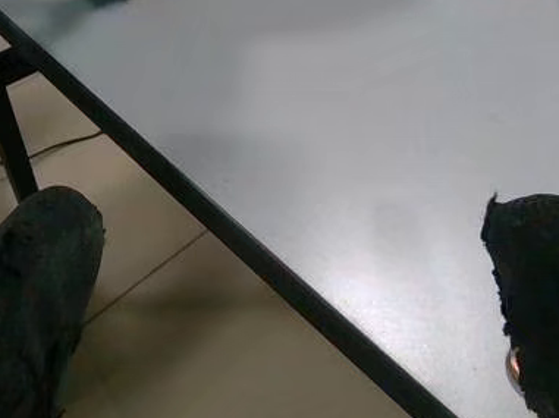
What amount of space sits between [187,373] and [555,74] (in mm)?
702

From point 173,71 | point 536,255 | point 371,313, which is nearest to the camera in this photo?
point 536,255

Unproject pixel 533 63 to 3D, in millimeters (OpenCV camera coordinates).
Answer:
(106, -61, 250)

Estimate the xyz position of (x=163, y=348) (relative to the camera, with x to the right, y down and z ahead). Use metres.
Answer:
(-0.165, 0.197, 0.855)

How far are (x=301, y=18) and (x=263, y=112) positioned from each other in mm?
59

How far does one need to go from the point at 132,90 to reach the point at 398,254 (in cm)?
12.2

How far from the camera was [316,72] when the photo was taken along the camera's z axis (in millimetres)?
242

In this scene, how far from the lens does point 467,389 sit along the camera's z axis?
0.569 ft

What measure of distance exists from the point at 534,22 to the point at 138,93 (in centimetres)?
17.7

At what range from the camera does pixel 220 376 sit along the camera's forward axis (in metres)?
0.841

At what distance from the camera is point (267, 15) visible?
10.25 inches

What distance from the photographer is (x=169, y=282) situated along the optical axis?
2.964 feet

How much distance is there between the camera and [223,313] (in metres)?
0.885

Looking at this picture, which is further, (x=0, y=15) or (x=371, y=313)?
(x=0, y=15)

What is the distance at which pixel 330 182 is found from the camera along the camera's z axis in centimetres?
21.2

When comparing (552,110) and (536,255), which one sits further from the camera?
(552,110)

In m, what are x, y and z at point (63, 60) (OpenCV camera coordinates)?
(-0.089, -0.061, 0.241)

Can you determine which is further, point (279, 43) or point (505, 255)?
point (279, 43)

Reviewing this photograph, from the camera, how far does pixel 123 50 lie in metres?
0.246

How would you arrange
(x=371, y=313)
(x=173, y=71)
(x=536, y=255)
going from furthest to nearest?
(x=173, y=71) → (x=371, y=313) → (x=536, y=255)

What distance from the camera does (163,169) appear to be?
0.726ft

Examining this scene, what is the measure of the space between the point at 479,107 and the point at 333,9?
0.080m

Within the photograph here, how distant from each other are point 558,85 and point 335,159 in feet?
0.331
